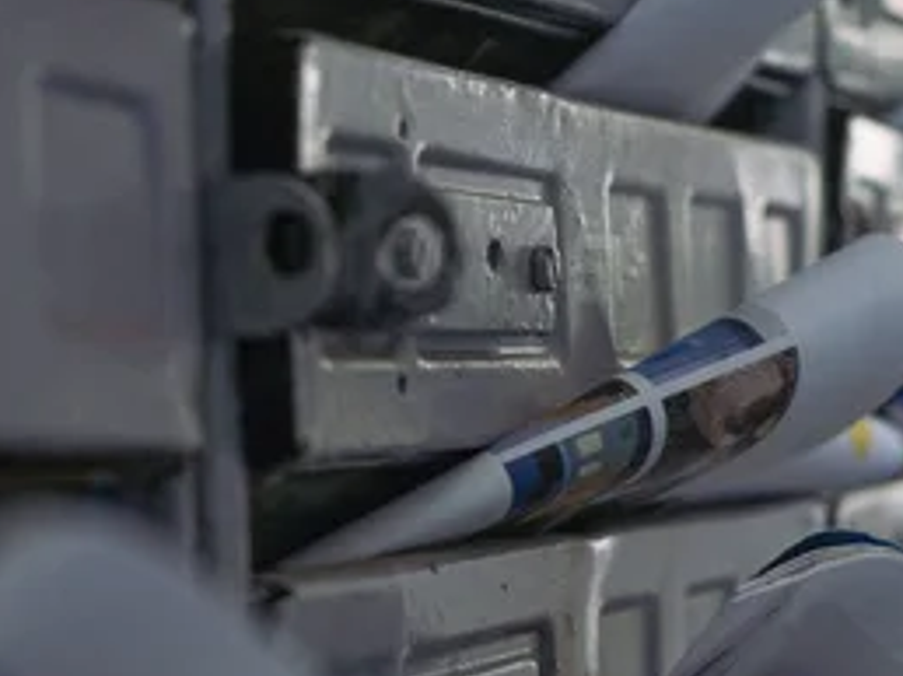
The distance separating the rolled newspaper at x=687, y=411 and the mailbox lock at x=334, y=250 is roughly 16.2 cm.
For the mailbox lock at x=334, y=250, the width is 4.0 cm.
